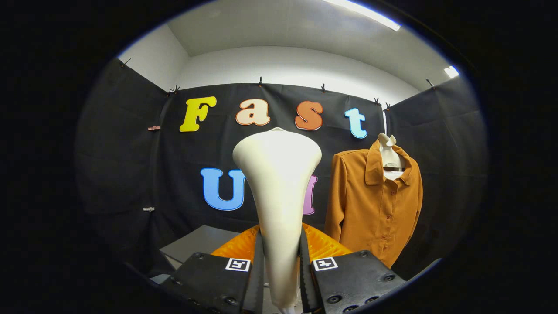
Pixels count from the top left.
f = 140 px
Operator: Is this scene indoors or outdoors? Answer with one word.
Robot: Indoors
Operator: Find the depth of the point at <329, 162>. [inches]
Robot: ~37.3 in
Operator: Compute the depth of the point at <274, 74> in camera coordinates. [inches]
Robot: ~39.9 in
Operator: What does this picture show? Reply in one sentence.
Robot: A gripper holds a smooth cream-white object in front of a dark curtain decorated with colourful letters, with an orange-brown shirt hanging on the right.
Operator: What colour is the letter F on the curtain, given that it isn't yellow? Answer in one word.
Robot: Yellow
Operator: Find the depth of the orange-brown buttoned shirt located at <375, 200>. [inches]
Robot: ~14.7 in
